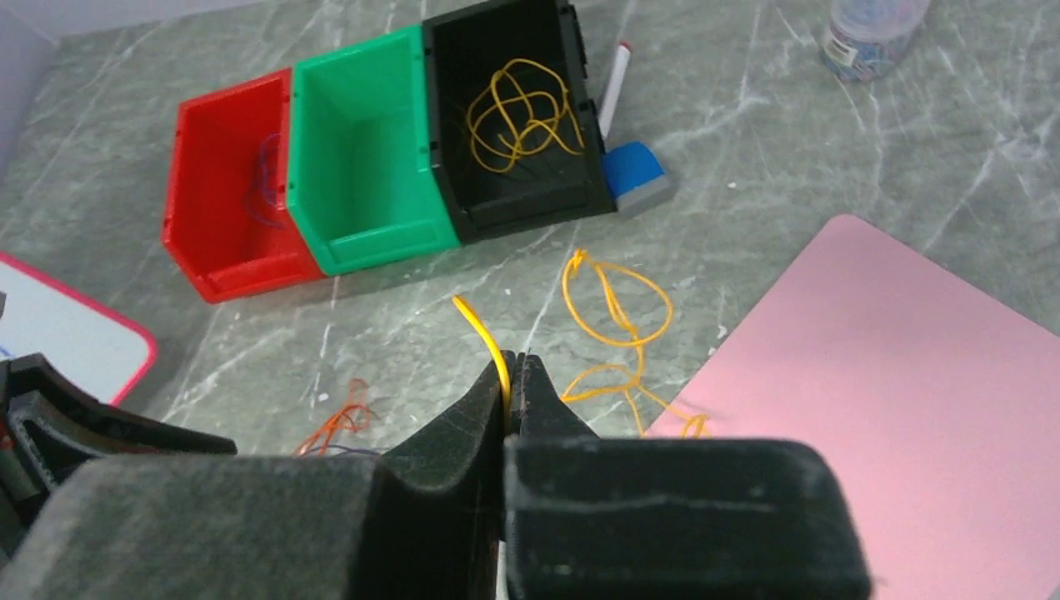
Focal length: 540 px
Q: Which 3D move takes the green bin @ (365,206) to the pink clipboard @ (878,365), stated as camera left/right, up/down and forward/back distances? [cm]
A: right: 37.9, down: 12.7, back: 14.6
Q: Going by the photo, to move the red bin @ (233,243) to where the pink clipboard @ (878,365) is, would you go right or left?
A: right
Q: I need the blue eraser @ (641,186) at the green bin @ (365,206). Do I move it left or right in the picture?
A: left
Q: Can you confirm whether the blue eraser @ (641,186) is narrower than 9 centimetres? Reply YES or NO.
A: YES.
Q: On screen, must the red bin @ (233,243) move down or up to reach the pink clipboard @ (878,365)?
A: down
